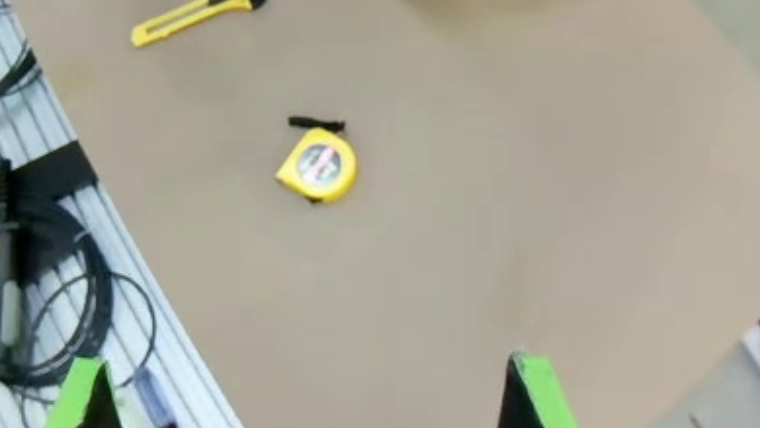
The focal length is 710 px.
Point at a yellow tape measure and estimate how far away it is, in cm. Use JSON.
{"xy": [317, 169], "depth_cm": 61.7}
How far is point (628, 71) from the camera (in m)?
0.630
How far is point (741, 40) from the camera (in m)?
1.620
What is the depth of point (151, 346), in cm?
74.6
